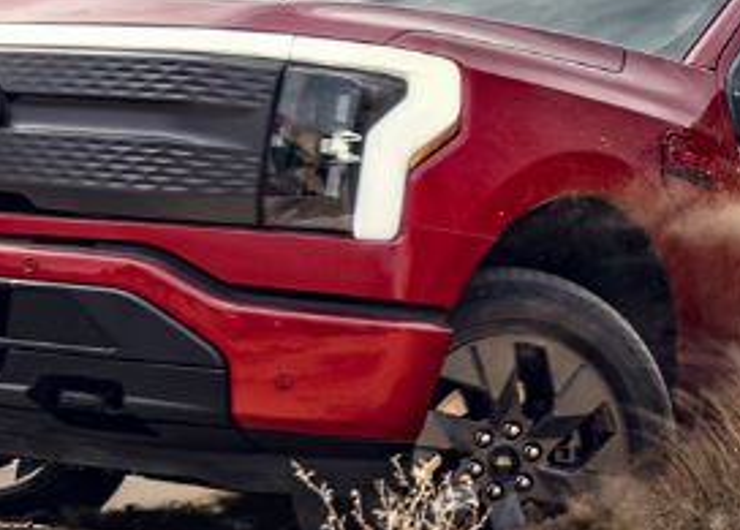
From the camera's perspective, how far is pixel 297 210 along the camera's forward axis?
10.9 ft

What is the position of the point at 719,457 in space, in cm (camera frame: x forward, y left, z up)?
(395, -88, -49)

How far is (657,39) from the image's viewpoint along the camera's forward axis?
4.38 meters

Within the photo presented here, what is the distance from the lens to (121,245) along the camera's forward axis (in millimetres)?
3399

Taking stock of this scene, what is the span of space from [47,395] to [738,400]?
1768mm

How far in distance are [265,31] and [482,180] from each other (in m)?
0.57

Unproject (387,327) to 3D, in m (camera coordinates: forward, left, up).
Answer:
(3.29, -0.04, -0.13)

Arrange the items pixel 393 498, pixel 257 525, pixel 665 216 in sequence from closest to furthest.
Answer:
pixel 393 498 → pixel 665 216 → pixel 257 525

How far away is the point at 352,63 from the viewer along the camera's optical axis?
3.38 meters

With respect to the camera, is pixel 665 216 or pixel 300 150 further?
pixel 665 216

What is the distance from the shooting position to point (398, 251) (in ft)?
10.8

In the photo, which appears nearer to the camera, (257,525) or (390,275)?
(390,275)

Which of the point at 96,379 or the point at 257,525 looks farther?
the point at 257,525

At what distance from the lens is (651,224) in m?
3.91

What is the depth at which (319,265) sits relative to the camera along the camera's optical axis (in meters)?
3.30

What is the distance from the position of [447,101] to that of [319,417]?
28.3 inches

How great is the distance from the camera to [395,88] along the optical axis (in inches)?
133

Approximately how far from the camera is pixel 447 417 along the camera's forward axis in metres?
3.47

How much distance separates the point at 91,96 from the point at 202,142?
30 cm

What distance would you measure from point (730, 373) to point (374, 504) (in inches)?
44.5

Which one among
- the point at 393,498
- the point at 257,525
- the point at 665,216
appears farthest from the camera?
the point at 257,525

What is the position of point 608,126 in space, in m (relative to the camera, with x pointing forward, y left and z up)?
(3.78, -0.57, 0.33)

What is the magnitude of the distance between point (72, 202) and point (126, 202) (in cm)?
13
